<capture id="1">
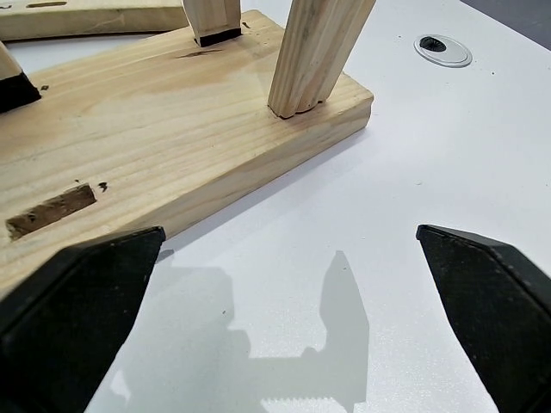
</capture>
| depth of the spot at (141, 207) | 12.3 cm |
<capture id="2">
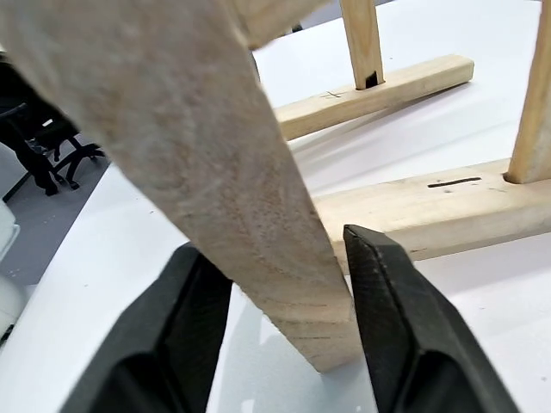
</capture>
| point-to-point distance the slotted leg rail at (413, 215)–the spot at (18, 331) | 25.9 cm |
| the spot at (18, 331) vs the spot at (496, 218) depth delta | 5.6 cm |
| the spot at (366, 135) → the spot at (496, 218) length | 14.5 cm |
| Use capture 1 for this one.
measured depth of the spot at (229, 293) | 13.3 cm |
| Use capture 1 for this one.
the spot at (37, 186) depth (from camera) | 12.2 cm |
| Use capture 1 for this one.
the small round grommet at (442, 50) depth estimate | 26.4 cm |
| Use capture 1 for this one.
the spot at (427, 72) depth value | 24.3 cm |
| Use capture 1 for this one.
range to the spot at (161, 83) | 16.8 cm |
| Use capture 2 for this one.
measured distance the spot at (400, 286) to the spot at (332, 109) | 20.7 cm |
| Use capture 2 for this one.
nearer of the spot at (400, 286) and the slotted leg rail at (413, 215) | the spot at (400, 286) |
